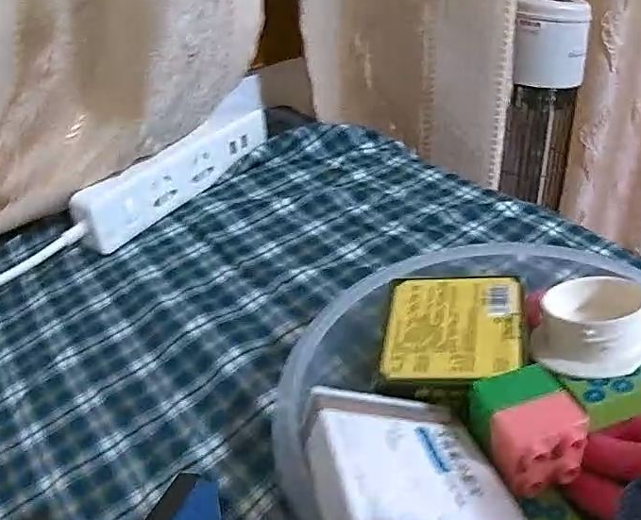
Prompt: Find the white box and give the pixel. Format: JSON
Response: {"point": [376, 465]}

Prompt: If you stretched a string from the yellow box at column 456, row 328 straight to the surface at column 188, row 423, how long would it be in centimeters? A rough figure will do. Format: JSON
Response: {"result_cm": 14}

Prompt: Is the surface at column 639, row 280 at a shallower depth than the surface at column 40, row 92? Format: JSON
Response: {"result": true}

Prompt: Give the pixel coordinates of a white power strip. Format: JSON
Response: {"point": [168, 182]}

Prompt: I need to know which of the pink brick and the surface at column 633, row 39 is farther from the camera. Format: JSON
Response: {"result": "surface at column 633, row 39"}

